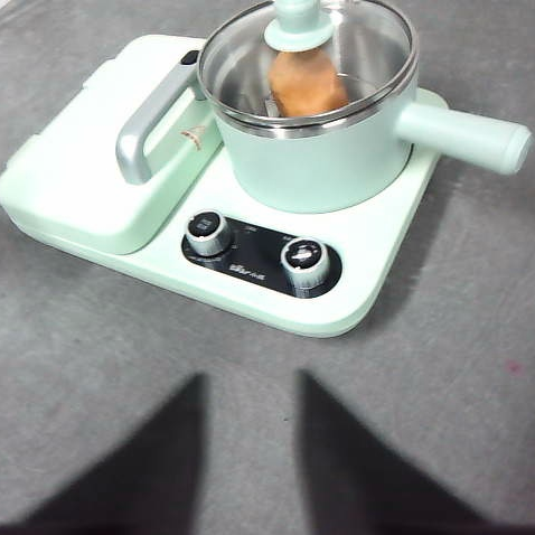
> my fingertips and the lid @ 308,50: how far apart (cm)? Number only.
29.5
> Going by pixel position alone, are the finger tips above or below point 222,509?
above
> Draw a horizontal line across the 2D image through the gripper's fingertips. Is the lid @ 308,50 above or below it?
above
